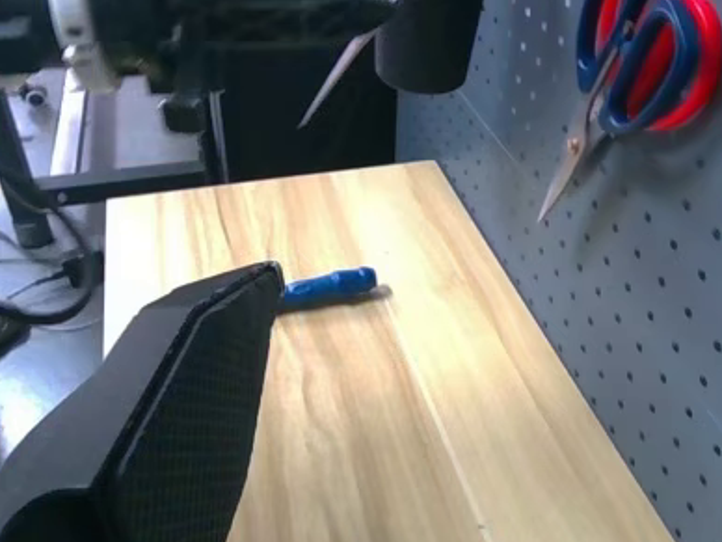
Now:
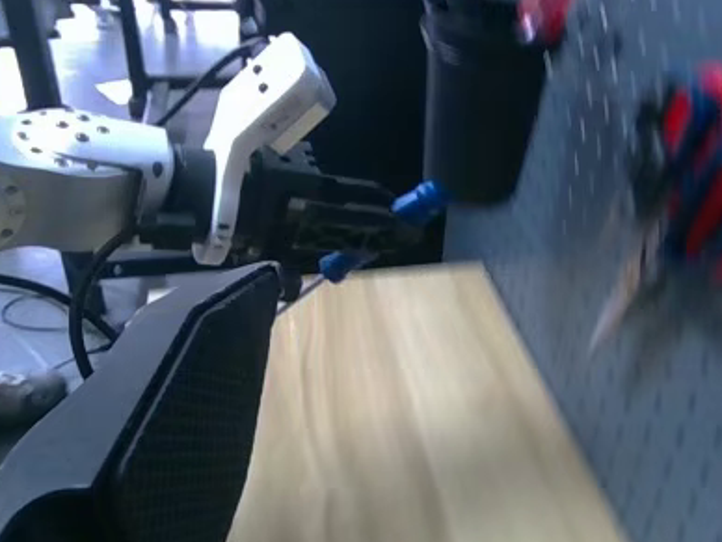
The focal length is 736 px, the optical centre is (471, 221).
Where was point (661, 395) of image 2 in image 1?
[609, 255]
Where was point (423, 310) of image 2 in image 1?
[380, 203]
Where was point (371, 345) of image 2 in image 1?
[333, 238]
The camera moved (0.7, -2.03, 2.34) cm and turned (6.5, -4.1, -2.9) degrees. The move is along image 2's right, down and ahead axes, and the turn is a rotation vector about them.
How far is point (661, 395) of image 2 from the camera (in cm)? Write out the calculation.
Same point in image 1: (609, 255)
Lens distortion: small
Without the rotation = (609, 255) rotated by (-6.5, 4.1, 2.9) degrees = (662, 349)
Disparity in y = 349 − 395 = -46 px
Pixels from centre = 349 − 221 = 128 px
Depth = (focal length × move down − pixels from centre × move ahead) ÷ disparity = (736 × (-2.03) − 128 × 2.34) ÷ (-46) = (-1494.08 − 299.52) ÷ (-46) = -1793.6 ÷ (-46) = 39.0 cm
